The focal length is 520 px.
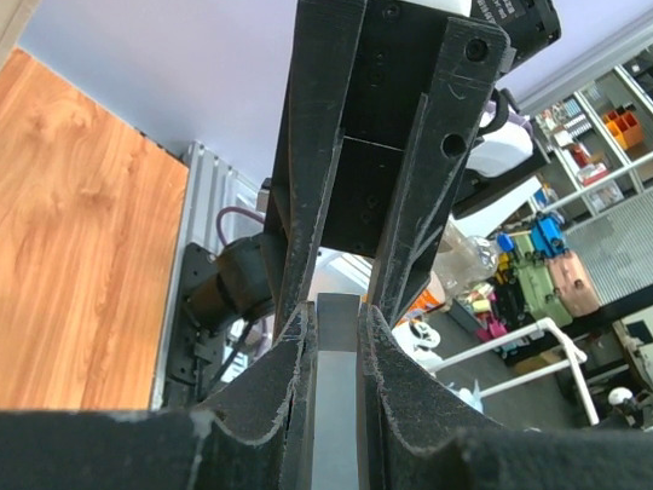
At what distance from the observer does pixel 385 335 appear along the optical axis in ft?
0.369

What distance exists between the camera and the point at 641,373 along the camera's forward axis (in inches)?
143.42

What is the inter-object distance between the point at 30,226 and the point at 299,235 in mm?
468

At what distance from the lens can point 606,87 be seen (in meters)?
4.092

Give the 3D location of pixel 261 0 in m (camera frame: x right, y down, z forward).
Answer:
(-0.084, -0.320, 0.688)

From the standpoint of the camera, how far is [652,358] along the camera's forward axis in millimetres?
3638

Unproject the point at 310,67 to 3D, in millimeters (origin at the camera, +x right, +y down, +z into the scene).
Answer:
(-5, -59, 173)

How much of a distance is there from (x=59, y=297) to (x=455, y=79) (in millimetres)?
474

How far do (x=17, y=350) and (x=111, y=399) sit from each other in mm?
97

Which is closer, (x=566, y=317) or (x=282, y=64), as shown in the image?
(x=282, y=64)

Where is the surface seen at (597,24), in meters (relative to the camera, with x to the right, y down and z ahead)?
(0.380, -0.308, 0.717)

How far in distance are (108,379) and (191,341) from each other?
117 millimetres

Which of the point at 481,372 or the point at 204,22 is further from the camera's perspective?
the point at 481,372

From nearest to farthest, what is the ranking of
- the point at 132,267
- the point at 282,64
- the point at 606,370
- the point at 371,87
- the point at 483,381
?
the point at 371,87
the point at 132,267
the point at 282,64
the point at 483,381
the point at 606,370

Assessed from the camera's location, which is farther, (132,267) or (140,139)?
(140,139)

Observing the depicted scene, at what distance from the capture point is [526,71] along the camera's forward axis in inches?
30.01

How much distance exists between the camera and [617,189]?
390.7 cm

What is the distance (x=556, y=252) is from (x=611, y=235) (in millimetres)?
502

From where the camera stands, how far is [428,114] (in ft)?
0.566

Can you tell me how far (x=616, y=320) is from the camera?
12.357 ft

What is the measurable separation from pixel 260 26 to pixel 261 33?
0.035 ft

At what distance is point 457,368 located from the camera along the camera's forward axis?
10.045 ft

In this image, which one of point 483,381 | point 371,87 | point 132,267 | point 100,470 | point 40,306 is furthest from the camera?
point 483,381
